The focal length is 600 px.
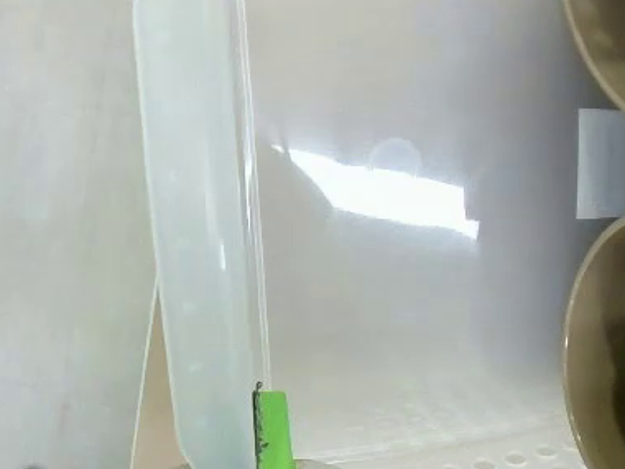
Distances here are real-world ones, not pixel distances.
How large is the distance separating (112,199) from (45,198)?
0.11 metres

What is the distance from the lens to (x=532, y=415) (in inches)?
8.74

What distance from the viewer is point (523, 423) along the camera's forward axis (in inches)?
8.75

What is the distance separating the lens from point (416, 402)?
223 mm

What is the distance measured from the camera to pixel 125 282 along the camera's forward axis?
2.853ft

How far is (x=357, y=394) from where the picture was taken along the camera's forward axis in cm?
22.2

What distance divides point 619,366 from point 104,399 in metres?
0.88

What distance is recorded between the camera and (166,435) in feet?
0.70

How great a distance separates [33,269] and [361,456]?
0.78 meters

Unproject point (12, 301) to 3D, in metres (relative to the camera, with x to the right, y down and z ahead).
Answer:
(-0.477, 0.107, 0.863)

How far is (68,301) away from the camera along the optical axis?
0.87 m

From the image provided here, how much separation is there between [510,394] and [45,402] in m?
0.89

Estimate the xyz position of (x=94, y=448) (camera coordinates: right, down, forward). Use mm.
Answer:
(-368, 370, 930)

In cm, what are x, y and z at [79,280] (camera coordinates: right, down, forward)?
(-35.6, 7.0, 86.4)

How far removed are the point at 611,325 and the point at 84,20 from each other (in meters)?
0.81

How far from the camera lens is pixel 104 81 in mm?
803

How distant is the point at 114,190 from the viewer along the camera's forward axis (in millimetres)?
838
